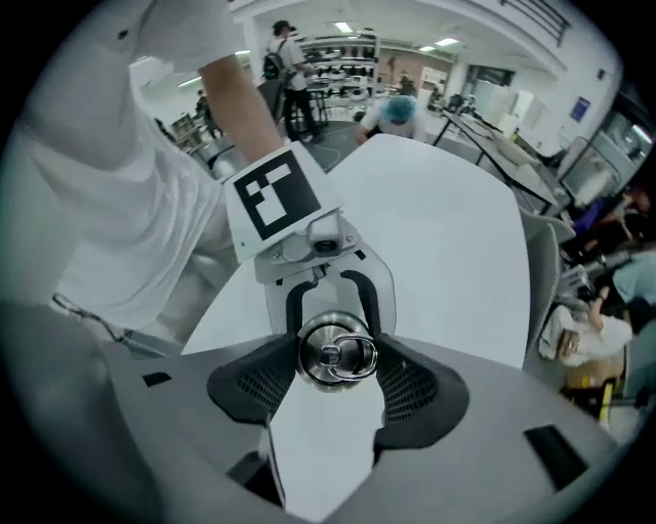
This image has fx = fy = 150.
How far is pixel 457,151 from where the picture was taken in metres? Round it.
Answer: 1.63 m or so.
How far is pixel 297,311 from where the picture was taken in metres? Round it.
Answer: 0.15 m or so.
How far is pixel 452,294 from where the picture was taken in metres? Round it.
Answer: 0.24 m or so.
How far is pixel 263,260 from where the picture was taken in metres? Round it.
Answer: 0.13 m or so.
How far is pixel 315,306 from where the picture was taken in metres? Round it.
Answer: 0.24 m or so.
